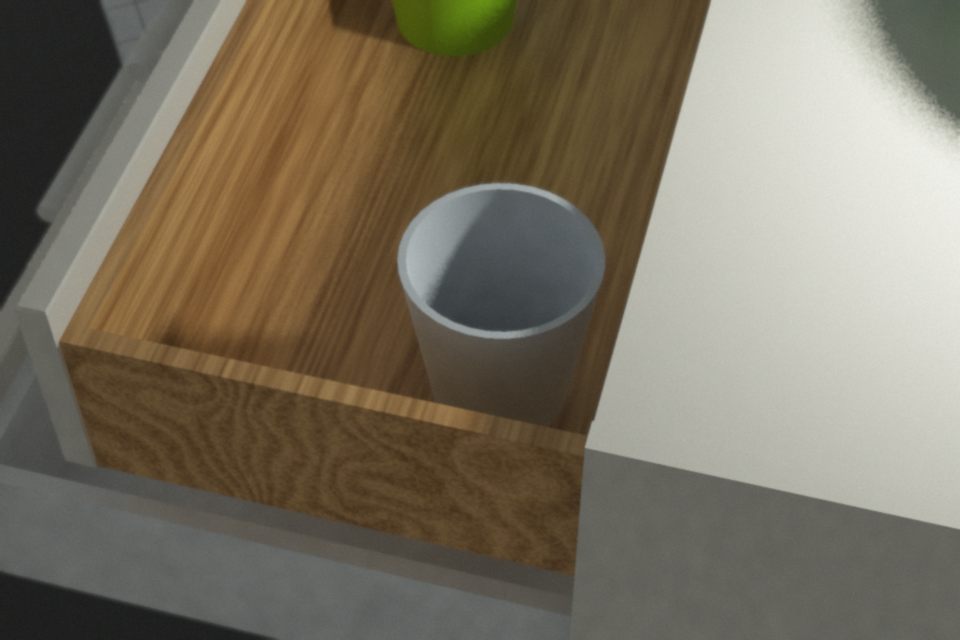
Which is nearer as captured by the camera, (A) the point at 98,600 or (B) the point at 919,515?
(B) the point at 919,515

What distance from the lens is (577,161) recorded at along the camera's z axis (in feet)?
2.38

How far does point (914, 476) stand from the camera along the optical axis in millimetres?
500

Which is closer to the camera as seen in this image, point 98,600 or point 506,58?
point 506,58

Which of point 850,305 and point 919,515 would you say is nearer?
point 919,515

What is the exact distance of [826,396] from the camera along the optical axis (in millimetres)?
519

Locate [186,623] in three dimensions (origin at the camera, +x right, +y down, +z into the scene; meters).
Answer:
(-0.309, 0.319, 1.755)

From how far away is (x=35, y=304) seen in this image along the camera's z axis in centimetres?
55.9

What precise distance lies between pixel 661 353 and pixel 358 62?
0.29 meters

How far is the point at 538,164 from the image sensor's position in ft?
2.38

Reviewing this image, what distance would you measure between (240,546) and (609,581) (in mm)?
161

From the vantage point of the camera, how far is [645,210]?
2.322 feet

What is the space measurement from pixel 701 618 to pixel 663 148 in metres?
0.24

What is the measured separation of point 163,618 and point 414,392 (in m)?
1.19

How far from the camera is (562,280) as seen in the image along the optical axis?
624mm

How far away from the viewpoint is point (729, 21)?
2.071 ft

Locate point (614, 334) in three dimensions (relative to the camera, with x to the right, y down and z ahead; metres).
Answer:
(0.054, 0.006, 0.665)
